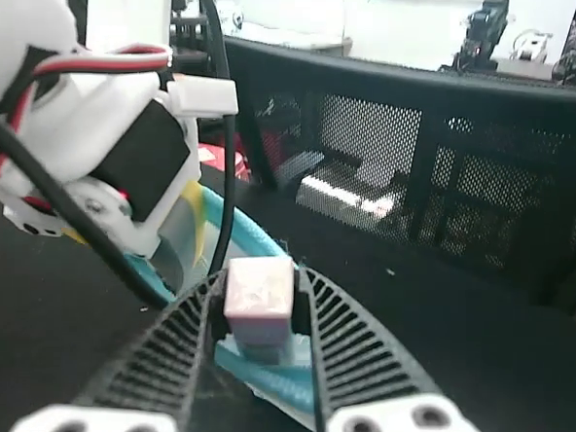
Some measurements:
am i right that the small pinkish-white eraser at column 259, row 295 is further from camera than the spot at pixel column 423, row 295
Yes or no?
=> No.
